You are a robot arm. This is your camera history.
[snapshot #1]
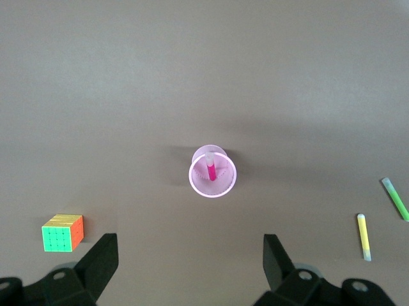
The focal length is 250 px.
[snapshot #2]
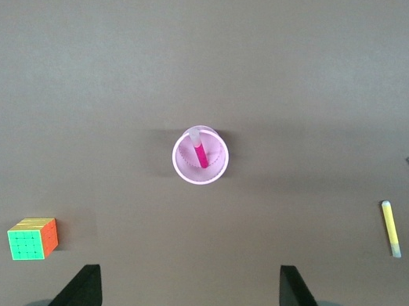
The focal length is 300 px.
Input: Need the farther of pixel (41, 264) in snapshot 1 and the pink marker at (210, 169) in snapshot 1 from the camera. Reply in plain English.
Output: It would be pixel (41, 264) in snapshot 1.
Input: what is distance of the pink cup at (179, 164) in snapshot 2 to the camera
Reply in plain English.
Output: 52.1 cm or so.
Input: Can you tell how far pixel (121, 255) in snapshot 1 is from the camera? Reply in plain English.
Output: Somewhere near 60.8 cm.
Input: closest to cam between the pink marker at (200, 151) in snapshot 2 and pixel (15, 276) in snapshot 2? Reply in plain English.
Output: the pink marker at (200, 151) in snapshot 2
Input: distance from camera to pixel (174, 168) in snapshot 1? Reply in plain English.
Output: 56.6 cm, roughly.
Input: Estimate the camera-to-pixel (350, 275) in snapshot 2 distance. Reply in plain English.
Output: Approximately 64.3 cm.
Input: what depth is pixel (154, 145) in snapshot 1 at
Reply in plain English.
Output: About 55.3 cm.
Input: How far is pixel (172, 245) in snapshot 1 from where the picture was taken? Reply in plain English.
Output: It's 60.7 cm away.
